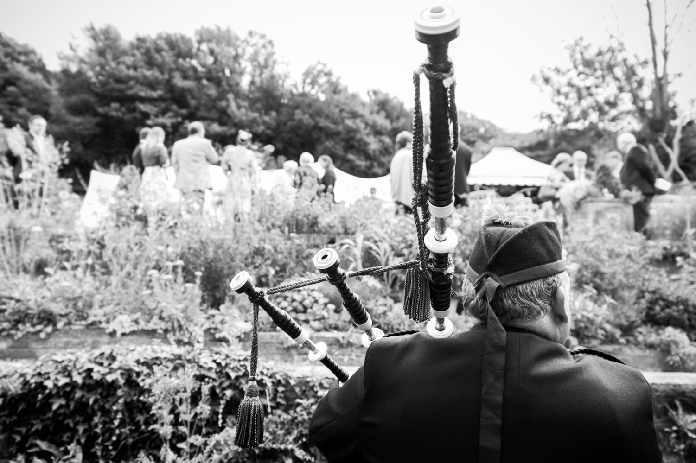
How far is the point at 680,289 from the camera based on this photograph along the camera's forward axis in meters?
5.41

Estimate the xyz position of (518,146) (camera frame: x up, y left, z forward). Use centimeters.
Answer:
(456, -910, 2573)

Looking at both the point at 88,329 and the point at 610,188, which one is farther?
the point at 610,188

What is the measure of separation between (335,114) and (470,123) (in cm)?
841

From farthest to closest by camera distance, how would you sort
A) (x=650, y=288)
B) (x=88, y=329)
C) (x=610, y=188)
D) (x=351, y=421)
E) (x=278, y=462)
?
(x=610, y=188) → (x=650, y=288) → (x=88, y=329) → (x=278, y=462) → (x=351, y=421)

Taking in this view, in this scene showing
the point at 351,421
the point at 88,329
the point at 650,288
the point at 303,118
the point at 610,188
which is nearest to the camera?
the point at 351,421

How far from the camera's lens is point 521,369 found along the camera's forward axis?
52.1 inches

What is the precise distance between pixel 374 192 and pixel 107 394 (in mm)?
4892

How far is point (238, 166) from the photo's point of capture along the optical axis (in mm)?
6348

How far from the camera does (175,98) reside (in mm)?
23562

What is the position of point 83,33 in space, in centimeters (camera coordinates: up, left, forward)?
(985, 1314, 2394)

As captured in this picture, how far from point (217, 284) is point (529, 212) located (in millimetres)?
4396

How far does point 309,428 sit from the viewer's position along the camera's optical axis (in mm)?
1554

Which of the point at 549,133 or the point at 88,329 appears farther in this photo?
the point at 549,133

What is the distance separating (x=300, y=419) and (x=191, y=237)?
2975mm

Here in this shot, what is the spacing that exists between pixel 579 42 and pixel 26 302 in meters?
25.1

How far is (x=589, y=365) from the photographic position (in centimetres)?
134

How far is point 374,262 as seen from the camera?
18.4 ft

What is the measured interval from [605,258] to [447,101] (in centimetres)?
527

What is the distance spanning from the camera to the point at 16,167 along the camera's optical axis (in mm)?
7953

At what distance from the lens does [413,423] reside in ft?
4.52

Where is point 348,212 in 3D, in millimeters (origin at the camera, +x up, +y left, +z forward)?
(250, -6, 6188)

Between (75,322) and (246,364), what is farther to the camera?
(75,322)
